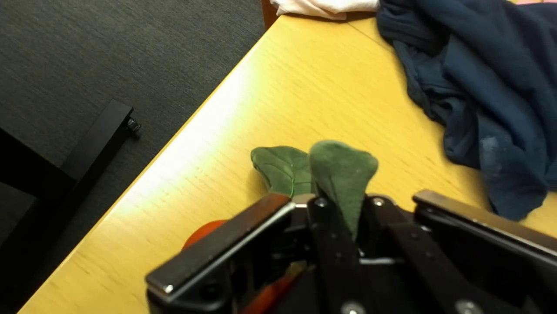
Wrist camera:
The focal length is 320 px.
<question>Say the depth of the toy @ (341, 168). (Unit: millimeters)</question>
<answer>143 millimeters</answer>
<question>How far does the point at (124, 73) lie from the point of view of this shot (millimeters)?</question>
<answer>1099 millimeters</answer>
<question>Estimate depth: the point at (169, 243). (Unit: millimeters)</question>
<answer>251 millimeters</answer>
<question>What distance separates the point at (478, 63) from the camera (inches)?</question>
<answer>11.8 inches</answer>
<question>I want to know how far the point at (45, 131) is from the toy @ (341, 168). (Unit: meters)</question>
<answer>1.139 meters</answer>
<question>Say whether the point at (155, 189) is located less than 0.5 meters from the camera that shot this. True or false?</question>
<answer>true</answer>
